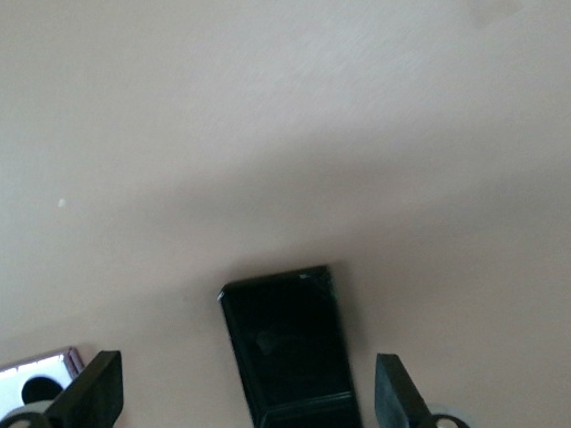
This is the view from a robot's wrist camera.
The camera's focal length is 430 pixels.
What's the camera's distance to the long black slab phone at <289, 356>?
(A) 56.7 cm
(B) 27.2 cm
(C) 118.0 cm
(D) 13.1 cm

(B)

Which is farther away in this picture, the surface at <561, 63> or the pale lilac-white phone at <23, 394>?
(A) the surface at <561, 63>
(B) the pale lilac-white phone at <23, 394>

(B)

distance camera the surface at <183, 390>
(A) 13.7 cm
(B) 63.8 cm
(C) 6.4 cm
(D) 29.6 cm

(D)

